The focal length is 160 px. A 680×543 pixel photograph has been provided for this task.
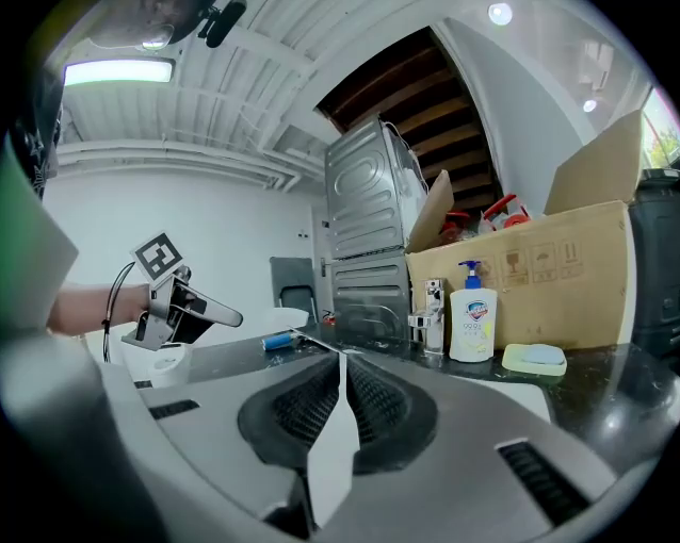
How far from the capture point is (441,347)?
308 mm

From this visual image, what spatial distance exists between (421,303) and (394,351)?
0.145 metres

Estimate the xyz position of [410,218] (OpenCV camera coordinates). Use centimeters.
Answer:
(34.0, -25.4, 71.7)

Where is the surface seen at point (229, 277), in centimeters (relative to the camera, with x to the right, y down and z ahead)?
(-139.4, 7.4, 181.2)

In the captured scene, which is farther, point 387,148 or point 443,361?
point 387,148

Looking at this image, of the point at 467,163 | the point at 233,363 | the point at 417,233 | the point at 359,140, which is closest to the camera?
the point at 233,363

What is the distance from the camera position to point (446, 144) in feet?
3.932

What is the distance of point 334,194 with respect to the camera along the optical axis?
999mm

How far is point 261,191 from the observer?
220.9 centimetres

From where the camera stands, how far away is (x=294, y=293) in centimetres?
225.5

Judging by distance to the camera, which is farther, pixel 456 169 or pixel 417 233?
pixel 456 169

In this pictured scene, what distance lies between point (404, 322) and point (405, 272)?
234 millimetres

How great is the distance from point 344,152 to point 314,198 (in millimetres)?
2174

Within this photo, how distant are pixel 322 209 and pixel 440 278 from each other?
3055mm

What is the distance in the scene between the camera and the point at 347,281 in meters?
0.948

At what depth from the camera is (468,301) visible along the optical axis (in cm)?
26.4

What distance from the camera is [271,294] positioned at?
2.176 m

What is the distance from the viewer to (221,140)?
1.461 meters

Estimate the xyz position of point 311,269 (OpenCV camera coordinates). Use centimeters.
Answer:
(-44.4, -2.5, 250.8)

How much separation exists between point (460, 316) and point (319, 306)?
2.580 m

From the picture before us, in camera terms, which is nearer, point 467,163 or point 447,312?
point 447,312

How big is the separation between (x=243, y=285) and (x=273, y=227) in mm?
975

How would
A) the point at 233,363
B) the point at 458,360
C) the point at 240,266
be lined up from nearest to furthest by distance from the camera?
the point at 458,360
the point at 233,363
the point at 240,266
